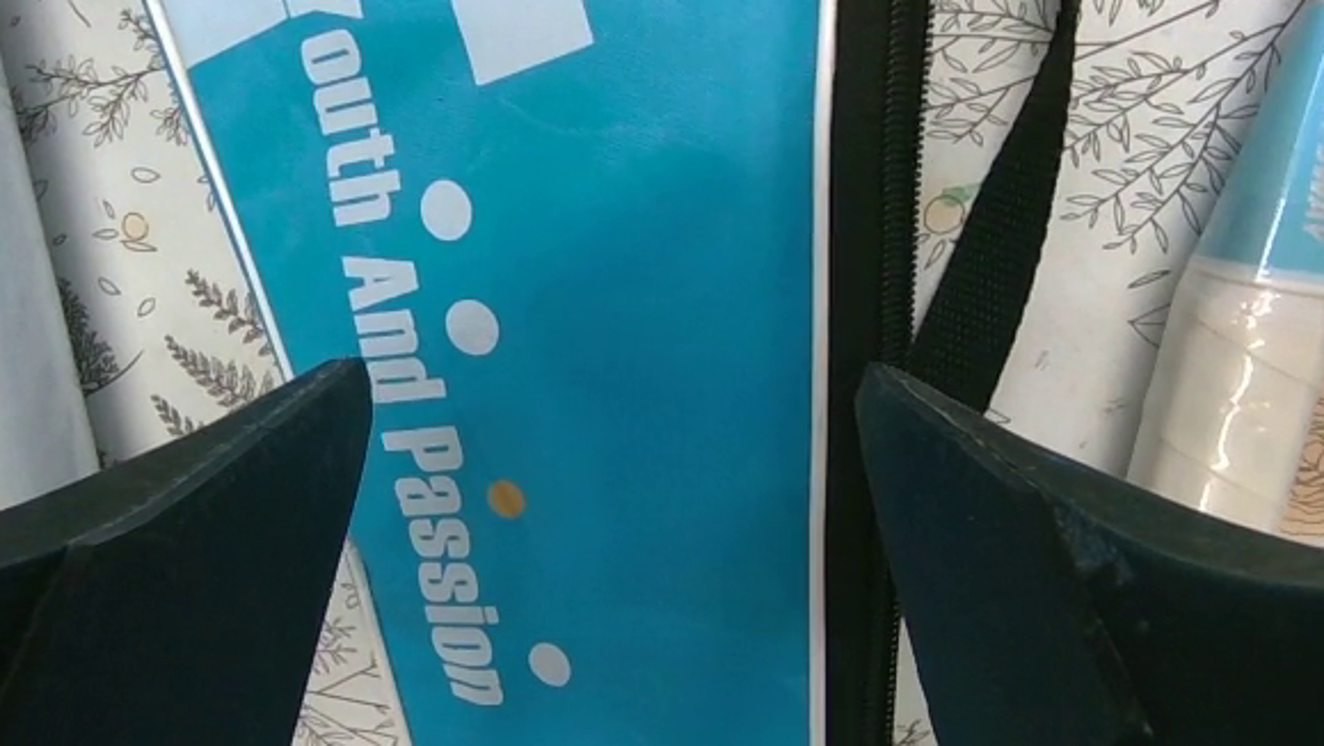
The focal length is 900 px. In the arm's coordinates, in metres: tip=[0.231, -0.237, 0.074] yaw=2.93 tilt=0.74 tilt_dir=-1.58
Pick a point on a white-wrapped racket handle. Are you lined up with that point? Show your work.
White-wrapped racket handle: at (1247, 344)
Spot straight below the gripper: (636, 355)
Error right in the image ≈ 0.109 m
Error up in the image ≈ 0.006 m
Image right, in the arm's axes = (cos(yaw), sin(yaw)) = (cos(2.93), sin(2.93)) = (-0.978, 0.210)
Image up, in the arm's axes = (-sin(yaw), cos(yaw)) = (-0.210, -0.978)
Move = error right · image right + error up · image up = 0.109 · (-0.978, 0.210) + 0.006 · (-0.210, -0.978) = (-0.108, 0.017) m
Target = tip + move = (0.231, -0.237) + (-0.108, 0.017) = (0.123, -0.220) m
Distance to move = √((-0.108)² + 0.017²) = 0.109 m
Lined up (within 0.02 m)? 0.109 ≥ 0.02, so no
